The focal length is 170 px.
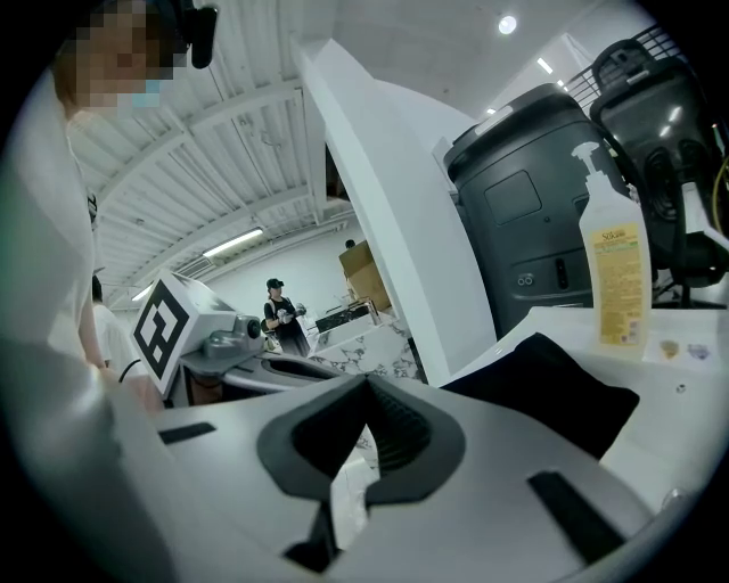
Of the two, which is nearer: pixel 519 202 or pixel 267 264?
pixel 519 202

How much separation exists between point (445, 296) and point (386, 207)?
32.6 centimetres

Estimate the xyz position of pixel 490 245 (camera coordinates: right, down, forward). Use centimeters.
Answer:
(42.4, -15.9, 51.5)

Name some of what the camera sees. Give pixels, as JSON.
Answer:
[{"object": "bag", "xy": [547, 382]}]

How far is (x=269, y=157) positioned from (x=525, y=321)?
9.321 feet

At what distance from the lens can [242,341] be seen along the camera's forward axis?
121 millimetres

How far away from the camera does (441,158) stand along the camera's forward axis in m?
1.651

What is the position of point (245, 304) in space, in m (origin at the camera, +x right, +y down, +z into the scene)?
(-2.805, 0.310, 3.456)

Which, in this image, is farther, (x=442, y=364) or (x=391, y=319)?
(x=391, y=319)

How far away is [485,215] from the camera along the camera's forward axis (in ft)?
1.610

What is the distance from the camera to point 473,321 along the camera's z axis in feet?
1.709

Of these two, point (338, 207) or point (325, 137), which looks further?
point (338, 207)

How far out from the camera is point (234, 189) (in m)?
1.937

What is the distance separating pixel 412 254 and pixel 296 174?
9.227 ft

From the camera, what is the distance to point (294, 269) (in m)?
3.641

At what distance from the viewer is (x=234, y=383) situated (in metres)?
0.082

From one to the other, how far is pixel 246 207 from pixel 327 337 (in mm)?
2730

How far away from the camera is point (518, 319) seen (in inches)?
19.00
